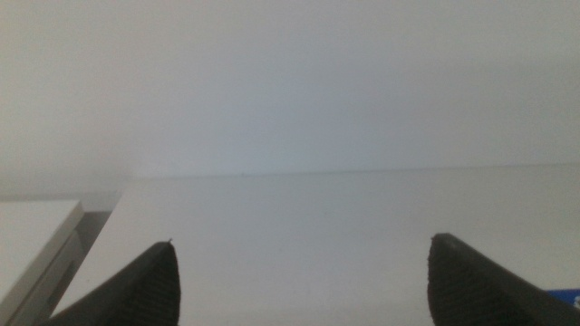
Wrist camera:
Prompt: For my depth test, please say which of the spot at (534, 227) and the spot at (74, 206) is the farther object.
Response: the spot at (74, 206)

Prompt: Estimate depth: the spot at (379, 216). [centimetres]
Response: 54.1 centimetres

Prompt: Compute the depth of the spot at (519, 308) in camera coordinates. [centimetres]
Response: 7.8 centimetres

